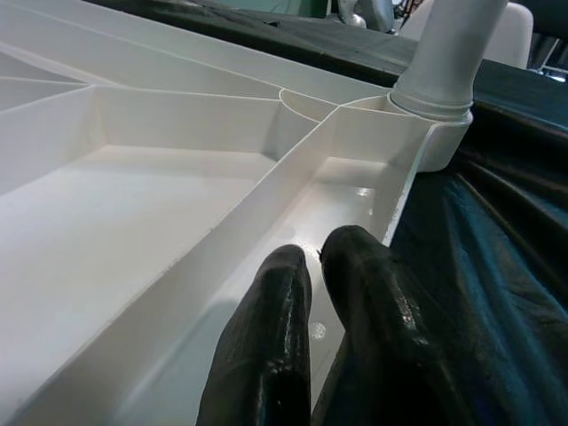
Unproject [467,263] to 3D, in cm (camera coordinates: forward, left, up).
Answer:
(18.8, -9.4, -2.6)

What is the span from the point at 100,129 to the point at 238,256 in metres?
0.120

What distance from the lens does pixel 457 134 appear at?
9.33 inches

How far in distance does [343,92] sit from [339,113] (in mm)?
47

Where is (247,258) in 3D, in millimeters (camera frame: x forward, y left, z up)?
(152, 17, -19)

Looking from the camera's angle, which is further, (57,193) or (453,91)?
(453,91)

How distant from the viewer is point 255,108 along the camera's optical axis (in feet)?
0.671

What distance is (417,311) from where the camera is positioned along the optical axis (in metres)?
0.063

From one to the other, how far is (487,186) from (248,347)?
0.247 m

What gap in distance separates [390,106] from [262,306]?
0.671 ft

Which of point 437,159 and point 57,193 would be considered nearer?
point 57,193

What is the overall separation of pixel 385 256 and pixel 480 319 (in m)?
0.113

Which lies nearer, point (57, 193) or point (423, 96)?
point (57, 193)

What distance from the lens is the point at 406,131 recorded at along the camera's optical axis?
0.227 m

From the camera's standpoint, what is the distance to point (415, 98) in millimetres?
230

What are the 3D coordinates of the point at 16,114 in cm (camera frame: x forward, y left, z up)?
(15.6, 11.7, 4.3)

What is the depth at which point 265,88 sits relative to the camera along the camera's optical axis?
244mm

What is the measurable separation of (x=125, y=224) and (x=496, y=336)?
16.6 cm

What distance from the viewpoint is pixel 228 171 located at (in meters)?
0.203

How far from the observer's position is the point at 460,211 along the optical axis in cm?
22.4

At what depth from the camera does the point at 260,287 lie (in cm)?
7.6
